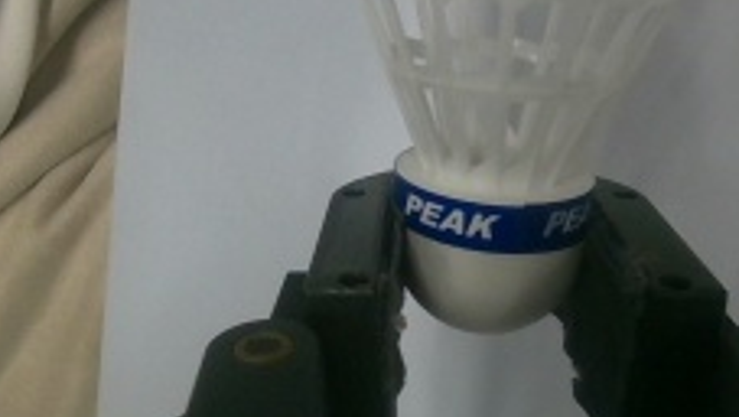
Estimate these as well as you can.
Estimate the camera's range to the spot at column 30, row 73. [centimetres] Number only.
22.0

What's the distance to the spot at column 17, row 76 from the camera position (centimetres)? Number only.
21.5

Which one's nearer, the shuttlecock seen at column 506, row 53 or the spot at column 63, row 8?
shuttlecock seen at column 506, row 53

